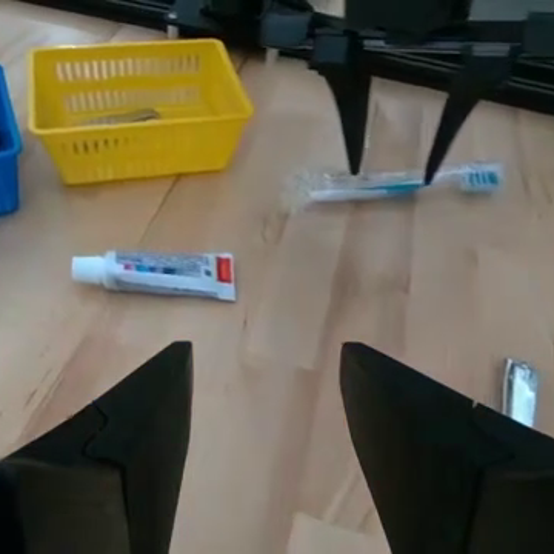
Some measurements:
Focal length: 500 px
- Set the gripper width for the white toothpaste tube: how wide is it in millimeters? Use a full sentence.
- The white toothpaste tube is approximately 25 mm in width.
- If I'm looking through this camera, how far away is the wrapped blue-and-white toothbrush in millimeters? Use a full sentence.
- Measured from the camera, the wrapped blue-and-white toothbrush is 385 mm away.
- What's the overall length of the white toothpaste tube in millimeters? Use a full sentence.
- The longest measurement of the white toothpaste tube is around 100 mm.
